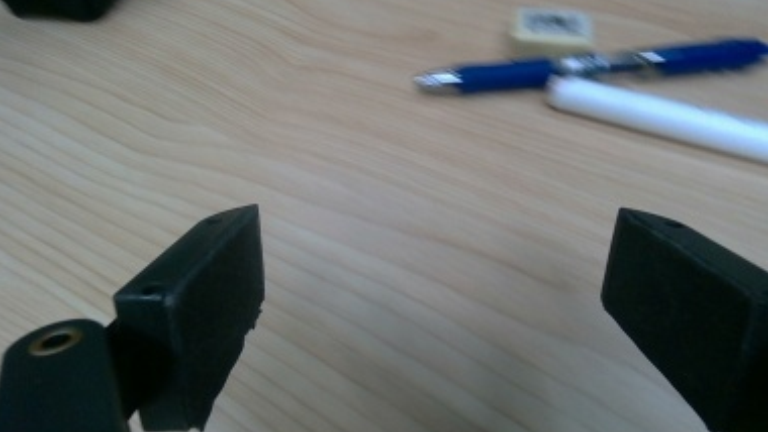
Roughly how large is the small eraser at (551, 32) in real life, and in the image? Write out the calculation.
Physical size ≈ 3.5 cm
Endpoints: (510, 32), (593, 32)
Size in pixels = 593 - 510 = 83 px
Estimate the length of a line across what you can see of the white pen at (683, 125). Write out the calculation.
Physical size ≈ 1.2 cm
Endpoints: (680, 139), (689, 106)
Size in pixels = sqrt((689 - 680)^2 + (139 - 106)^2) = 34 px
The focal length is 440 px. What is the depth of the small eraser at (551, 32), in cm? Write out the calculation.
Distance from the camera = focal length * physical size / size in pixels = 440 * 3.5 / 83 = 18.6 cm
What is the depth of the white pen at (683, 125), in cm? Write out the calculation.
Distance from the camera = focal length * physical size / size in pixels = 440 * 1.2 / 34 = 15.5 cm
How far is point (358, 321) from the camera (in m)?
0.131
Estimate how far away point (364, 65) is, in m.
0.195
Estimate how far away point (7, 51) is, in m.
0.214
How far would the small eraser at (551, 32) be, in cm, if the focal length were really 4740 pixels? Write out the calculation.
Distance from the camera = focal length * physical size / size in pixels = 4740 * 3.5 / 83 = 199.9 cm
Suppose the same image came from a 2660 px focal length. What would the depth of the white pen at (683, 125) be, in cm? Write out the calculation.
Distance from the camera = focal length * physical size / size in pixels = 2660 * 1.2 / 34 = 93.9 cm
